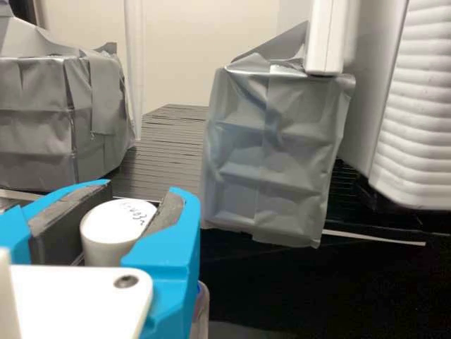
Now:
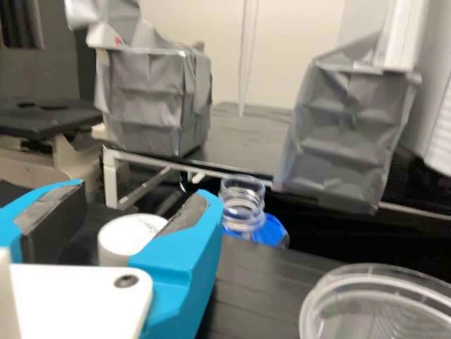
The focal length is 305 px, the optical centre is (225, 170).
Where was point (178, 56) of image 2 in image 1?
[55, 65]
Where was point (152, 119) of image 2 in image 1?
[35, 146]
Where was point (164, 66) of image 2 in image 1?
[39, 77]
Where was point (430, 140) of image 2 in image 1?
[374, 157]
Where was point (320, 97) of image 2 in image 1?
[236, 111]
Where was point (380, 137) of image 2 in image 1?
[313, 158]
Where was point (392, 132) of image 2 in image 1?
[326, 151]
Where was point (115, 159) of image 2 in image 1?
[2, 198]
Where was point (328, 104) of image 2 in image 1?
[245, 120]
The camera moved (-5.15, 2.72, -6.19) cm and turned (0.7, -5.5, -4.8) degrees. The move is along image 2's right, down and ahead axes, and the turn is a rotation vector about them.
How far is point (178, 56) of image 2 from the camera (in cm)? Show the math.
In image 1: (55, 65)
Lens distortion: small
Without the rotation = (55, 65) rotated by (-0.7, 5.5, 4.8) degrees = (101, 62)
Disparity in x = 101 − 178 = -77 px
Pixels from centre = 101 − 225 = -124 px
Depth = (focal length × move right − pixels from centre × move ahead) ÷ disparity = (305 × (-5.15) − (-124) × (-6.19)) ÷ (-77) = (-1570.75 − 767.56) ÷ (-77) = -2338.31 ÷ (-77) = 30.4 cm
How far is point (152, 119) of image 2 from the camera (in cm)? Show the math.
In image 1: (35, 146)
Lens distortion: small
Without the rotation = (35, 146) rotated by (-0.7, 5.5, 4.8) degrees = (76, 137)
Disparity in x = 76 − 152 = -76 px
Pixels from centre = 76 − 225 = -149 px
Depth = (focal length × move right − pixels from centre × move ahead) ÷ disparity = (305 × (-5.15) − (-149) × (-6.19)) ÷ (-76) = (-1570.75 − 922.31) ÷ (-76) = -2493.06 ÷ (-76) = 32.8 cm
